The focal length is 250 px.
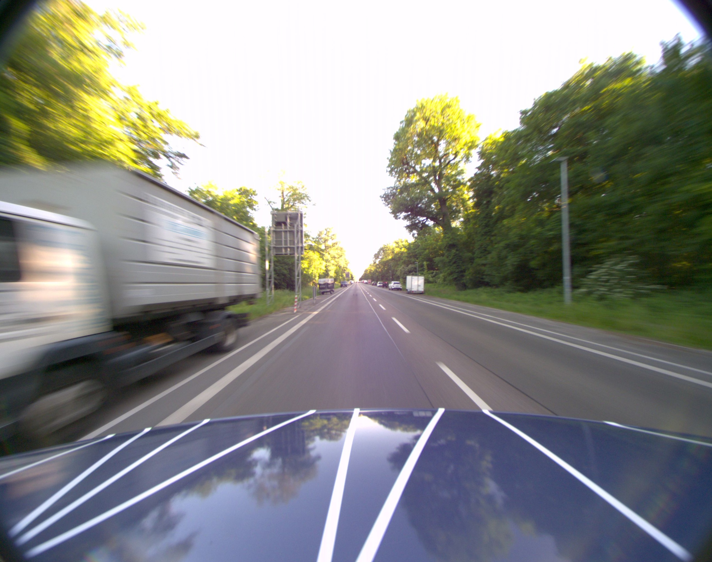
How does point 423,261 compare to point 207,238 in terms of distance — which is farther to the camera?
point 423,261

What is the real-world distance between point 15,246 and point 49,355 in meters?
1.30

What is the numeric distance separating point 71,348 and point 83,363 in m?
0.20

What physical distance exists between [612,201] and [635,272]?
393cm

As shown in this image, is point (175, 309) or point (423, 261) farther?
point (423, 261)

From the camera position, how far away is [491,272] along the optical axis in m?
25.3

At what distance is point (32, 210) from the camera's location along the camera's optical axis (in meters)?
3.27

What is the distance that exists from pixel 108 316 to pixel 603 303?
62.3 ft

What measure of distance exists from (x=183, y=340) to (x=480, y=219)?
32.0 metres

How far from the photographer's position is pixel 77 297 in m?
2.76

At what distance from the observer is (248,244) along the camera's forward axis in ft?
24.0

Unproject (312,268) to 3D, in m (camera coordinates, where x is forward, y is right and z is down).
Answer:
(54.69, -9.79, -3.27)

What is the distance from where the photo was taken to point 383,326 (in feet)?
30.1

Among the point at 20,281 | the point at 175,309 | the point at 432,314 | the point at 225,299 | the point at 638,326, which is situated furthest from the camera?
the point at 432,314

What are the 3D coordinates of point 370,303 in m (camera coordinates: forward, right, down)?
(18.58, 1.00, 1.44)

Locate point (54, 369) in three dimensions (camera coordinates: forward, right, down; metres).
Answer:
(2.41, -2.92, 0.83)

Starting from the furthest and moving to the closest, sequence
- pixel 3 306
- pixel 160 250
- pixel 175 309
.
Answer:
pixel 175 309 → pixel 160 250 → pixel 3 306

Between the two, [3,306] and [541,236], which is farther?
[541,236]

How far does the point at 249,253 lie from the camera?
726cm

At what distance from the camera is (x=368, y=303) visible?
18750mm

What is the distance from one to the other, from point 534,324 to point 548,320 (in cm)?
135

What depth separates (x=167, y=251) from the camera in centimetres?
408

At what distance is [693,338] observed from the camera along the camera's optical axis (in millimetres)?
6442
